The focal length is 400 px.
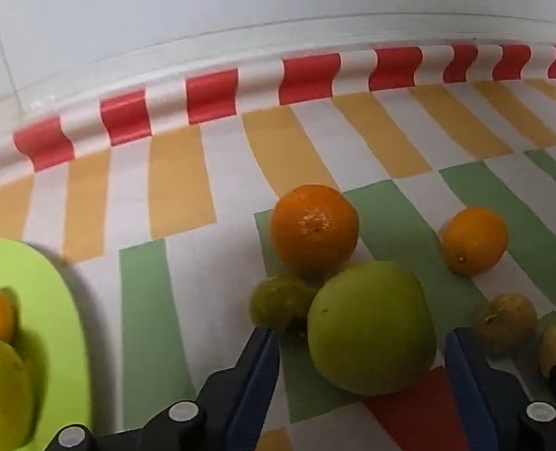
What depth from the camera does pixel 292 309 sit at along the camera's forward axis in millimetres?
155

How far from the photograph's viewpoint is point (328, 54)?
282mm

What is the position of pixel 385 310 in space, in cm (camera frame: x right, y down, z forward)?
(3.4, 2.7, 12.3)

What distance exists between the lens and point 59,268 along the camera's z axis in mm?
206

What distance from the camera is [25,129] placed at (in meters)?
0.249

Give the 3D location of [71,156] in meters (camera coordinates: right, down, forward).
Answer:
(-0.163, -0.052, 0.279)

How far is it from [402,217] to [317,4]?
184mm

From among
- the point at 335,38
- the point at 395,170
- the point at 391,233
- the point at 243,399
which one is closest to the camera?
the point at 243,399

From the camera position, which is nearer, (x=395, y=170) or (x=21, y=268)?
(x=21, y=268)

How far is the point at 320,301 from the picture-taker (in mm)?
135

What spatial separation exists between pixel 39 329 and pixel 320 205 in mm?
146

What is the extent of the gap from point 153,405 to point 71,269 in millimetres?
97

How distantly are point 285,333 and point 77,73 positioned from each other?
24.4 centimetres

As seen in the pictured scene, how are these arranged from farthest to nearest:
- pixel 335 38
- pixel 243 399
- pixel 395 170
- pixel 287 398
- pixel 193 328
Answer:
1. pixel 335 38
2. pixel 395 170
3. pixel 193 328
4. pixel 287 398
5. pixel 243 399

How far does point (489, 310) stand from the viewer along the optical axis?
14.5 cm

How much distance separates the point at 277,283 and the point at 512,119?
0.829ft

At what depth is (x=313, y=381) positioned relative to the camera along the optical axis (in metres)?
0.153

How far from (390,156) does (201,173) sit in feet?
0.401

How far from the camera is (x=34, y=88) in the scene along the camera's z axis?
0.254 metres

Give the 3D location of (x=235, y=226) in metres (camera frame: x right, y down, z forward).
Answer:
(-0.023, 0.000, 0.216)

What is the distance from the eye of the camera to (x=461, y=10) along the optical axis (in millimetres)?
300

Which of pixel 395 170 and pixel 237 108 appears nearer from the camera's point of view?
pixel 395 170
